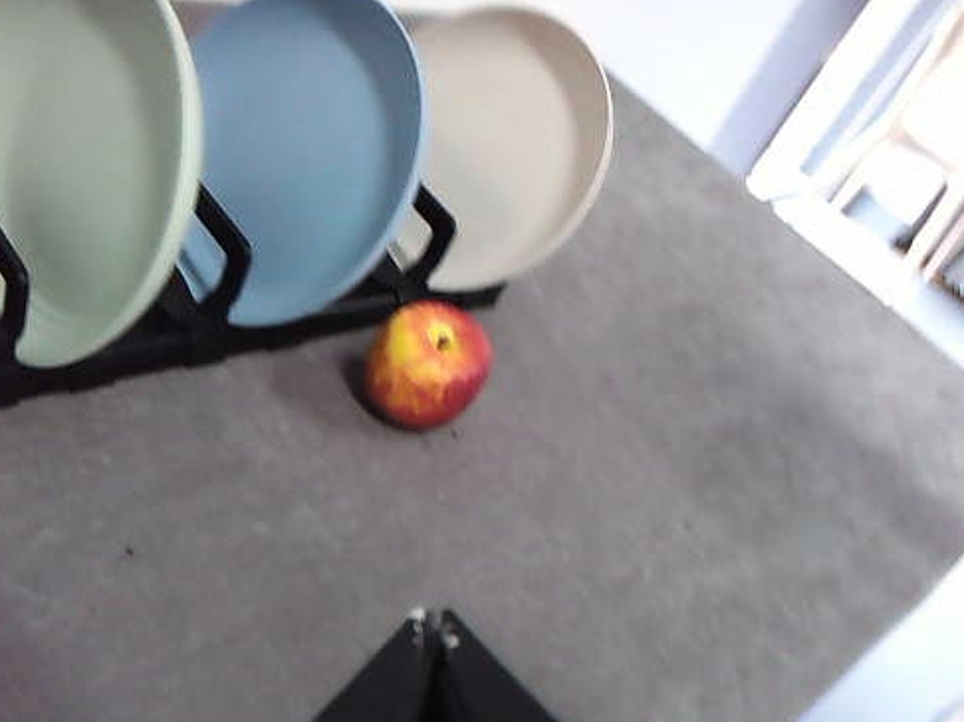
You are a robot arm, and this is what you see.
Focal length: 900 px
To drag the plate located at (72, 116) toward the centre of the photo, which way should it be pulled, right or left? right
Does moving the plate located at (72, 116) to the image centre require decreasing its x-coordinate? no
